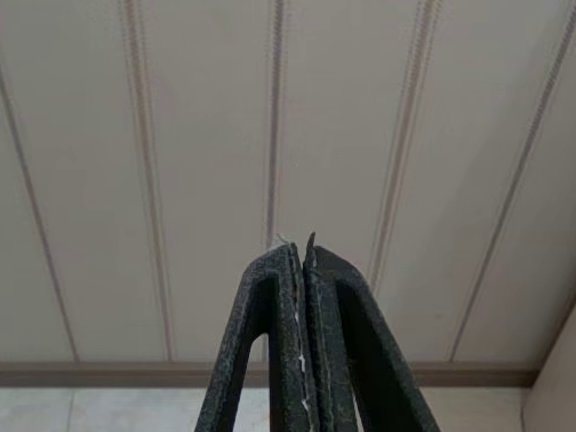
* **the point at 383,73 camera range:** 677 millimetres
* **the point at 434,212 z distance from camera:** 793 millimetres
* **depth of the point at 309,190:** 766 millimetres
* **Distance (the point at 405,237, the point at 383,122):** 154 millimetres
